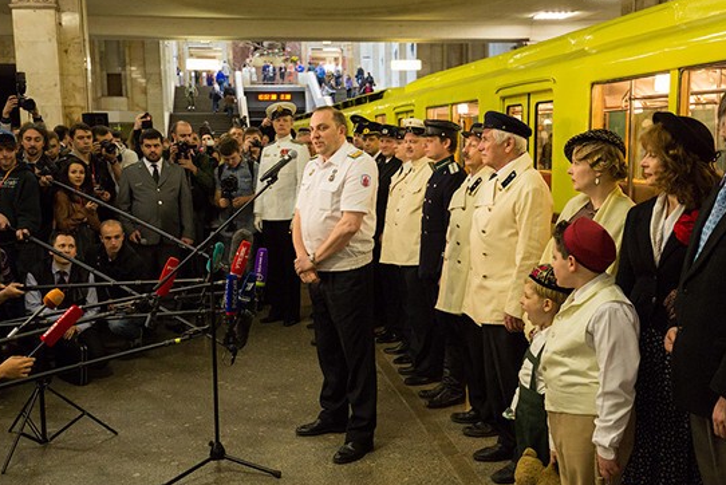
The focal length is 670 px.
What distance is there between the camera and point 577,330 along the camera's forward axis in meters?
2.46

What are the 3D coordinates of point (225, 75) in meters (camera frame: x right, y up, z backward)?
(-7.60, 9.23, -37.09)

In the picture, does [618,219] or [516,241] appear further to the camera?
[516,241]

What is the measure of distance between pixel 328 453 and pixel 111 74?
77.3 ft

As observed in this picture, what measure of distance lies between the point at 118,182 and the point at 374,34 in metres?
12.0

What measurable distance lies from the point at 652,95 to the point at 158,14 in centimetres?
1444

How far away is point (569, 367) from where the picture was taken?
2511mm

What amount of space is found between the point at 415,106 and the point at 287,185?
2.84 meters

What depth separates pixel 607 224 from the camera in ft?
9.78

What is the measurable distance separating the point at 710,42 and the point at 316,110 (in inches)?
84.5

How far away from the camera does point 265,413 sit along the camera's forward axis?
4.49 m

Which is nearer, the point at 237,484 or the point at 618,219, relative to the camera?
the point at 618,219

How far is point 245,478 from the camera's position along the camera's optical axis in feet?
11.8

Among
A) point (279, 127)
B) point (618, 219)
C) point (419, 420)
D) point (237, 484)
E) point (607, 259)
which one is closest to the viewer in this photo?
point (607, 259)

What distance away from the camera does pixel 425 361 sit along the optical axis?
5.10 meters

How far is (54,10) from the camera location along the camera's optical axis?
8.80m

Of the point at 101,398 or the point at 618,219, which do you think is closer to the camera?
the point at 618,219

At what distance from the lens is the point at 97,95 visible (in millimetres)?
23540

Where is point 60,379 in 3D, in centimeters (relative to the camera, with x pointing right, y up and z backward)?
(-235, -107, -523)

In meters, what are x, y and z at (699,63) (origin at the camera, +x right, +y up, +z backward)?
(1.75, 0.93, -3.47)

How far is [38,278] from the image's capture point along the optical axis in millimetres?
5327

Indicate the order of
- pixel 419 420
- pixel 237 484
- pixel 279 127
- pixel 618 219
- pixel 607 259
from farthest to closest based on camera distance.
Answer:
pixel 279 127
pixel 419 420
pixel 237 484
pixel 618 219
pixel 607 259

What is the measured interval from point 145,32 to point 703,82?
15441mm
